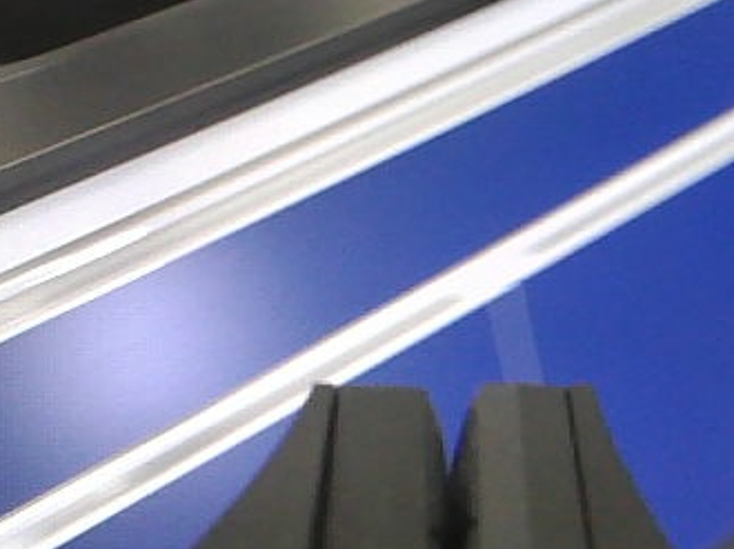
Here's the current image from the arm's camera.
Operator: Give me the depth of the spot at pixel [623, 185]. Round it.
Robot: The z-distance from the camera to the spot at pixel [623, 185] is 85cm.
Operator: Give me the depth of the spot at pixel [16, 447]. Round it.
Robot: The z-distance from the camera to the spot at pixel [16, 447] is 71cm.
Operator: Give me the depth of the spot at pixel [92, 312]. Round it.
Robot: The z-distance from the camera to the spot at pixel [92, 312] is 68cm.
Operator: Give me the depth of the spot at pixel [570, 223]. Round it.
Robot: The z-distance from the camera to the spot at pixel [570, 223] is 84cm.
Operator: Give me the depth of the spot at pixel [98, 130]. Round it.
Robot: The z-distance from the camera to the spot at pixel [98, 130] is 59cm.
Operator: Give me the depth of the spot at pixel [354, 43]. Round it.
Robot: The z-distance from the camera to the spot at pixel [354, 43] is 65cm.
